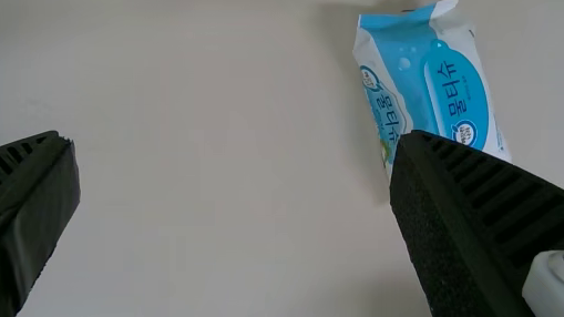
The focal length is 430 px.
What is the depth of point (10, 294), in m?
0.080
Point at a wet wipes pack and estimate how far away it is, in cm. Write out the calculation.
Position in the image: (418, 61)
Opposite edges: (370, 105), (483, 74)
Span in the image = √((483 - 370)² + (105 - 74)²) = 117 px
True span ≈ 7.7 cm
Depth = focal length × true span / span in the image = 430 × 7.7 / 117 = 28.3 cm
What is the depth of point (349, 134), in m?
0.321
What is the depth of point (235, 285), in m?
0.293
